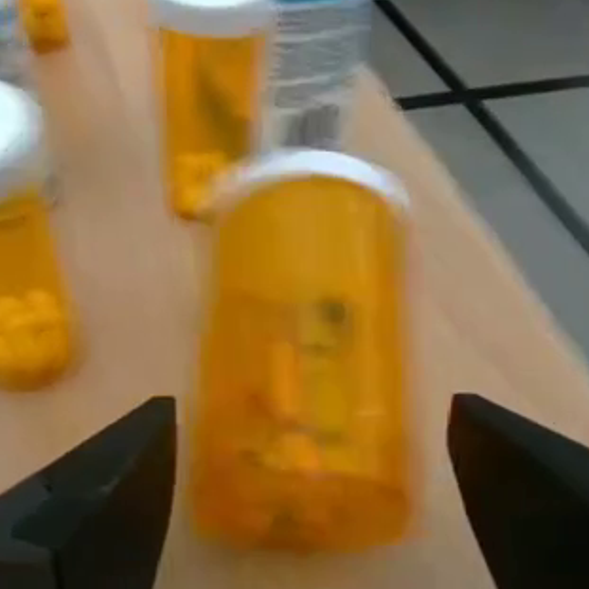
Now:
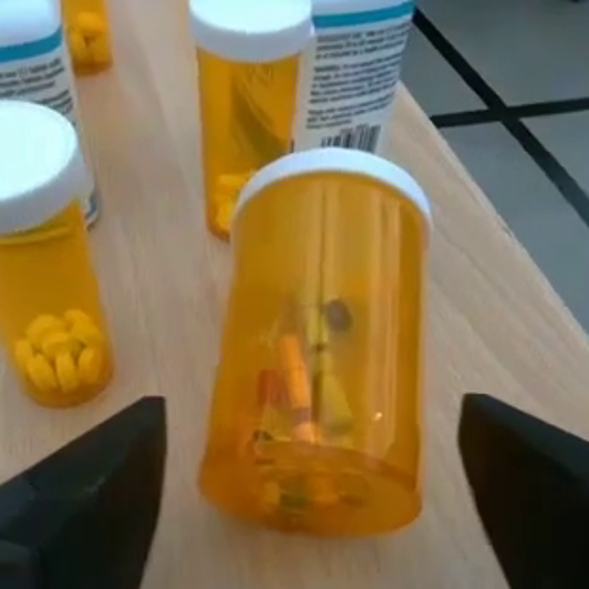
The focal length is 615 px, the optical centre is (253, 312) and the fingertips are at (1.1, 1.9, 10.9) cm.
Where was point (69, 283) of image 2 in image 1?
[30, 263]
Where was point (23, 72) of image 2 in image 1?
out of view
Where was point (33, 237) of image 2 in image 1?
out of view
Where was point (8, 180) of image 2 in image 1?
out of view
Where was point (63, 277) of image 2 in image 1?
[23, 258]
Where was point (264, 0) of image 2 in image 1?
out of view
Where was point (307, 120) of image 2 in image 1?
[271, 100]
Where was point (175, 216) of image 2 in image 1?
[136, 197]
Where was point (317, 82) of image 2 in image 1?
[279, 60]
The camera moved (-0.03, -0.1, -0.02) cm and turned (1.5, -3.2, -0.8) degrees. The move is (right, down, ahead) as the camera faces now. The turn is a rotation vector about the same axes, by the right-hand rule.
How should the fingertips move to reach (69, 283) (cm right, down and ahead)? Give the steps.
In image 1: (30, 263)
Lens distortion: small
With the camera's turn undone = (30, 263) rotated by (-1.5, 3.2, 0.8) degrees = (69, 277)
Disparity in y = 277 − 283 = -6 px, too small to triangulate
Estimated depth ≈ 11.3 cm
Right of the camera = (x − centre x) × depth ÷ focal length = (69 − 253) × 11.3 ÷ 615 = -3.4 cm
Down from the camera = (y − centre y) × depth ÷ focal length = (283 − 312) × 11.3 ÷ 615 = -0.5 cm
From the fingertips = (right, down, depth) − fingertips = (-3.4, -0.5, 11.3) − (1.1, 1.9, 10.9) = (-4.5, -2.4, 0.4) cm
If I closed now, would that point be between the fingertips? no
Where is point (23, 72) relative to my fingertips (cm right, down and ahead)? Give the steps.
In image 1: out of view, so can't triangulate
Estimated depth ≈ 12.9 cm
Right of the camera = (x − centre x) × depth ÷ focal length = (23 − 253) × 12.9 ÷ 615 = -4.8 cm
Down from the camera = (y − centre y) × depth ÷ focal length = (72 − 312) × 12.9 ÷ 615 = -5.0 cm
From the fingertips = (right, down, depth) − fingertips = (-4.8, -5.0, 12.9) − (1.1, 1.9, 10.9) = (-5.9, -6.9, 2.0) cm
If I closed now, would that point be between the fingertips? no
